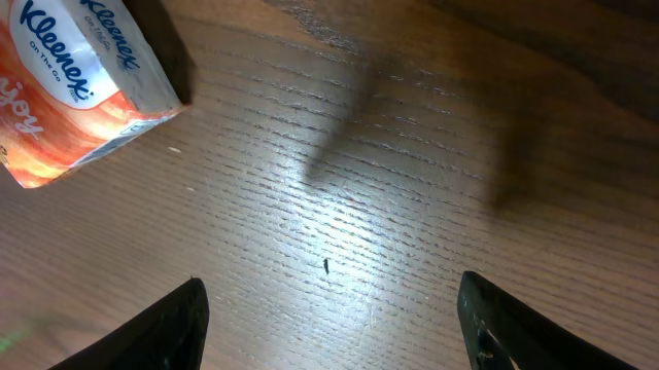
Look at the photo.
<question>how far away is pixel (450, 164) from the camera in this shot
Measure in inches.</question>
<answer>4.3 in</answer>
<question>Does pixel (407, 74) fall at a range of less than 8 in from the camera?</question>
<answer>yes</answer>
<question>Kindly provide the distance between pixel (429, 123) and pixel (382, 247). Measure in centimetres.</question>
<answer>5.0 cm</answer>
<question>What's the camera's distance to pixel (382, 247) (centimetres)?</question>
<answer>12.7 cm</answer>
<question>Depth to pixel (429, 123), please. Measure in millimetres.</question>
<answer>105 mm</answer>
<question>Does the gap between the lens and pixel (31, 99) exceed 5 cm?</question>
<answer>yes</answer>
